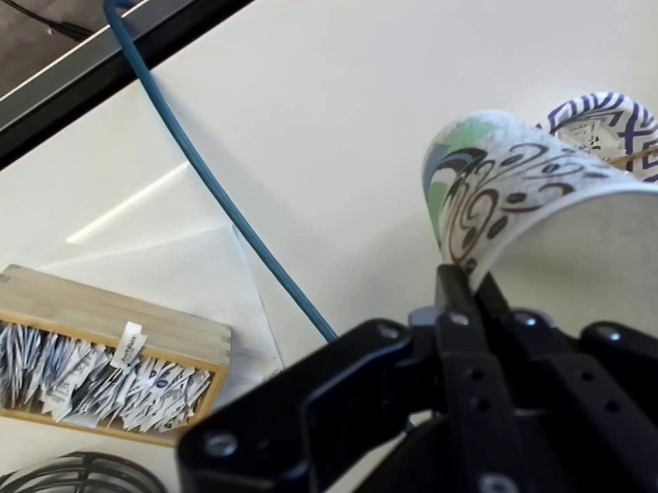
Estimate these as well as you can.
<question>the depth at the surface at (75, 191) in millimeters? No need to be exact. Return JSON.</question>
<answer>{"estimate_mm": 394}</answer>
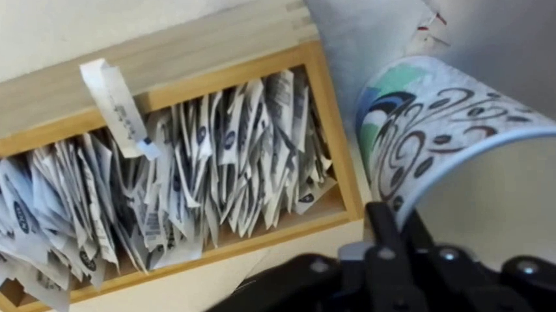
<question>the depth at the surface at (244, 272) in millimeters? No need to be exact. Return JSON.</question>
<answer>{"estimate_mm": 314}</answer>
